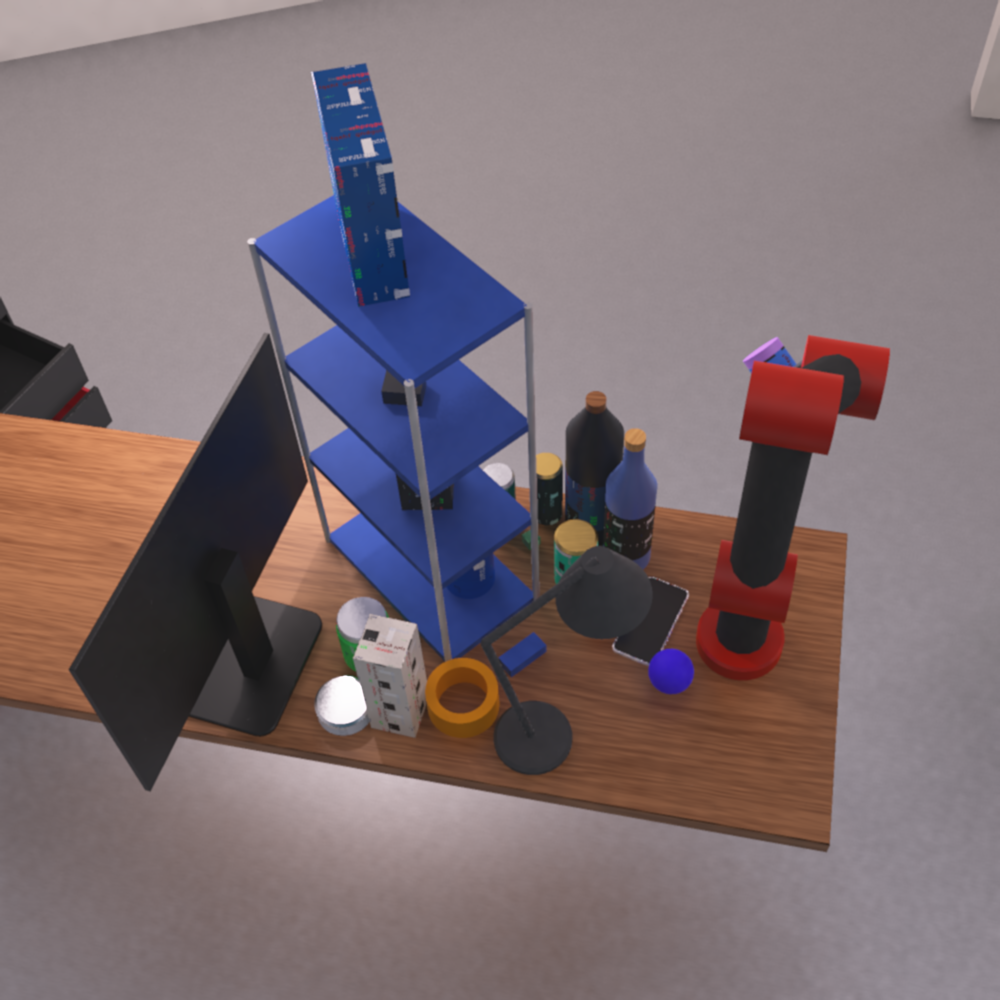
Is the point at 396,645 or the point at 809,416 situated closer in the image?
the point at 809,416

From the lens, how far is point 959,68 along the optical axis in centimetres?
396.5

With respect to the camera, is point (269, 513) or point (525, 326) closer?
point (525, 326)

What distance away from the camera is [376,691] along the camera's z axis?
1793 mm

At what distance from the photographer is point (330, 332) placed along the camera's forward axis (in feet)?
5.814

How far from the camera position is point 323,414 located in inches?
127.40

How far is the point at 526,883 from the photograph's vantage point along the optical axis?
250.8 cm

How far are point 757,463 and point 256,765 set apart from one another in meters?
1.481

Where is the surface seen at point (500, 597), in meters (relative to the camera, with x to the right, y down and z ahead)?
(0.001, 0.152, 2.006)

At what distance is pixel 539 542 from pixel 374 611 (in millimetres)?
321

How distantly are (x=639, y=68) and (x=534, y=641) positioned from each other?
2.627 metres

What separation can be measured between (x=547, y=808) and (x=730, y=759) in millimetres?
825

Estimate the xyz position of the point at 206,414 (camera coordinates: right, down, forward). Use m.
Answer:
(-0.742, -0.216, 3.251)

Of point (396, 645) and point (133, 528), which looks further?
point (133, 528)

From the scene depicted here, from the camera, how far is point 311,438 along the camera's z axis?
3191mm

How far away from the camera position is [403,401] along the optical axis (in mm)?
1683

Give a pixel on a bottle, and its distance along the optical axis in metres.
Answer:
[591, 460], 1.896 metres

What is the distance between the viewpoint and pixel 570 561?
6.360 feet
